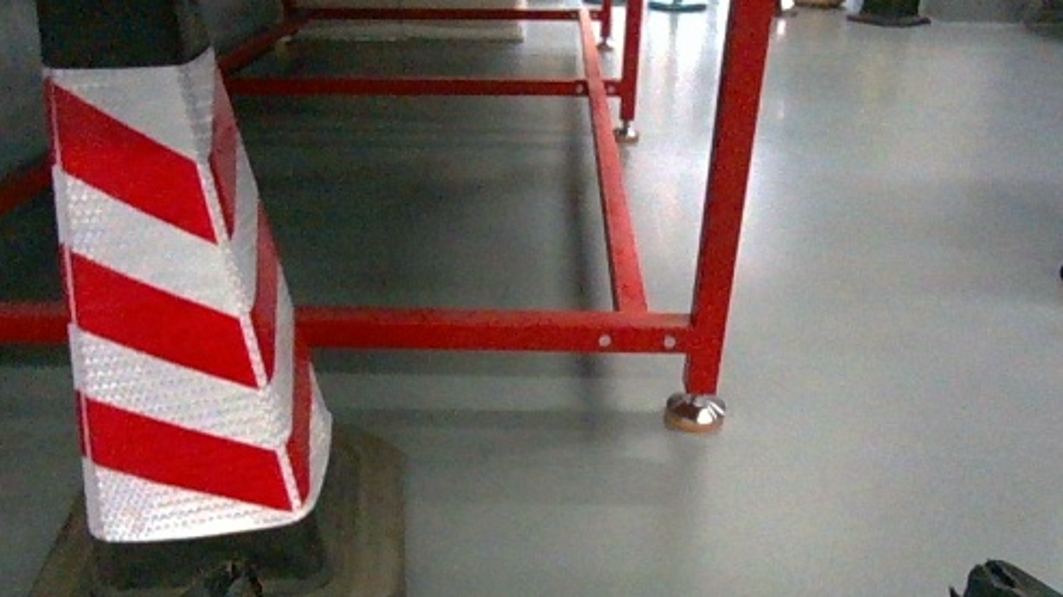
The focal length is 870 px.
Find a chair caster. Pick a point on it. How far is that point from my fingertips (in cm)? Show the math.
Where the fingertips would meet: pixel (601, 584), depth: about 10.1 cm
Chair caster: pixel (693, 414), depth: about 114.3 cm
Forward = object depth - fingertip depth = 114.3 - 10.1 = 104.2 cm
Right of the fingertips: about 21.4 cm
Down from the fingertips: about 1.1 cm
Straight-line distance = sqrt(forward^2 + right^2 + down^2) = sqrt(104.2^2 + 21.4^2 + 1.1^2) = 106.4 cm
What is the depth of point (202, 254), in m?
0.715
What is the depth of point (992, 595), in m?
0.091
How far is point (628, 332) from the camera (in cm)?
108.6
